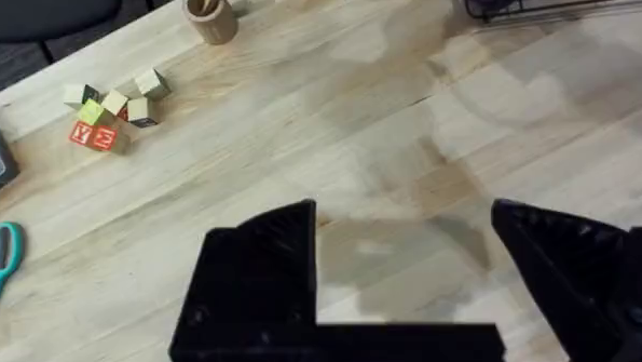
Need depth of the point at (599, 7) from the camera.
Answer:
about 51.8 centimeters
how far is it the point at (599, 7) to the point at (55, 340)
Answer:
about 83.6 centimeters
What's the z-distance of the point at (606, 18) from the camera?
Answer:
about 51.4 centimeters
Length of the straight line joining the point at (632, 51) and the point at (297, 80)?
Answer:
about 42.8 centimeters
